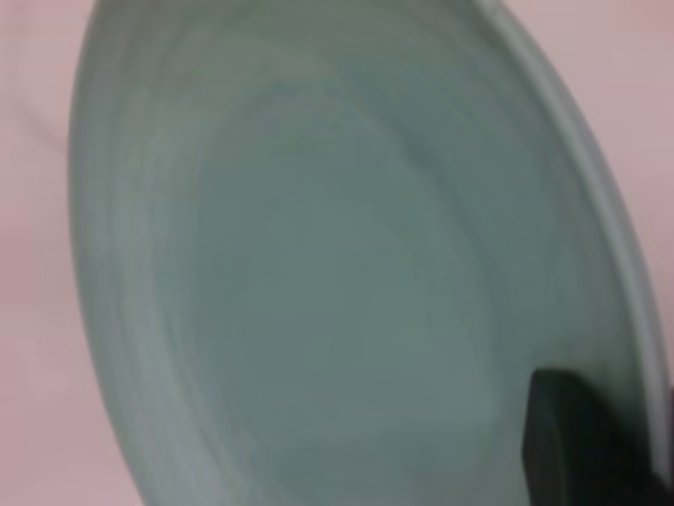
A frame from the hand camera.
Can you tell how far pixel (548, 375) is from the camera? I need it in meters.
0.122 m.
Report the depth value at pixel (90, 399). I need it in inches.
13.2 in.
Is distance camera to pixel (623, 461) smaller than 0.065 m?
No.
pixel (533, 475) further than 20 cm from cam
No.
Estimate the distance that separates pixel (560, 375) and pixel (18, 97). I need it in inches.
15.0 in.
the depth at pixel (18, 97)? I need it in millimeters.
396 mm.
